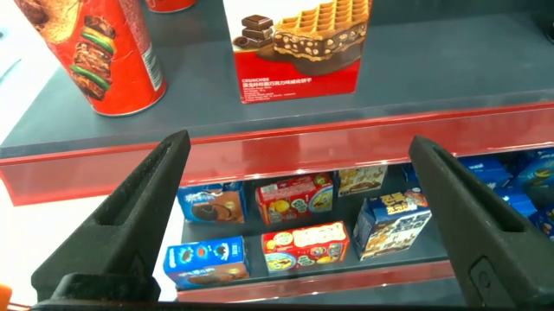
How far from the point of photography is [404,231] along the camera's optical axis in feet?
1.477

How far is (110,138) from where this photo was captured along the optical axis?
8.27 inches

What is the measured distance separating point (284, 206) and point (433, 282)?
1.007ft

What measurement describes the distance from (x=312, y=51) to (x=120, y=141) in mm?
155

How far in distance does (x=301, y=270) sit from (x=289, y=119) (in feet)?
1.194

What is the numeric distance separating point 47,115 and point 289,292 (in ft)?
1.466

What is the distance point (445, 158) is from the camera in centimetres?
10.7

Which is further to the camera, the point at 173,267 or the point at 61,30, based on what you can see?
the point at 173,267

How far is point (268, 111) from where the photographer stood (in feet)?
0.716

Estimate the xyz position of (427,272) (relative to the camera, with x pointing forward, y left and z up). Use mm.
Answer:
(510, -273, -206)

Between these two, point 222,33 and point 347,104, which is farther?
point 222,33

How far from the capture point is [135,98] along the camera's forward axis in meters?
0.219

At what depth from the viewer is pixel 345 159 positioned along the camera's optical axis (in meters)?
0.224

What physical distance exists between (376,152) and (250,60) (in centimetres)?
11.9

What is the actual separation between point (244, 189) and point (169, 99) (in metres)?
0.368

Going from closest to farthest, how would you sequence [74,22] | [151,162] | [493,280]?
[493,280], [151,162], [74,22]

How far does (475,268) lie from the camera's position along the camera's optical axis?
8.4 centimetres

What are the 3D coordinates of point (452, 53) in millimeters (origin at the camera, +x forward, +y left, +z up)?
(258, -161, 98)

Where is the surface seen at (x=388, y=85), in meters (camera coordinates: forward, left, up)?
(0.231, -0.092, 0.060)

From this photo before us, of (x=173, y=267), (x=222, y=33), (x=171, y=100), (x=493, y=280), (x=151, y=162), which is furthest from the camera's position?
(x=173, y=267)

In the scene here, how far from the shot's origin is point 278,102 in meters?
0.225

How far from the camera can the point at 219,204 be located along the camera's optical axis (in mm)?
533

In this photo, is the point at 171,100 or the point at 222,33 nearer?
the point at 171,100
